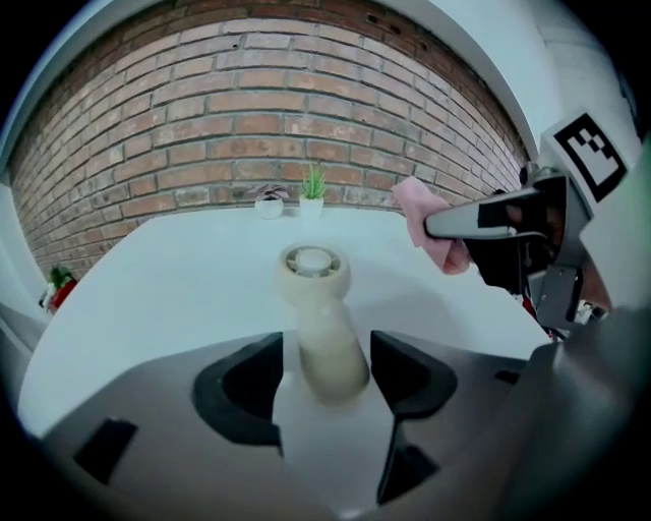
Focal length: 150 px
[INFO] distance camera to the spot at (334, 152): 0.36 m
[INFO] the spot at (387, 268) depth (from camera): 0.22 m
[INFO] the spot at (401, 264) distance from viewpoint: 0.23 m
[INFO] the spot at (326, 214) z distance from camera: 0.39 m
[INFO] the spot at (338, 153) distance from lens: 0.36 m
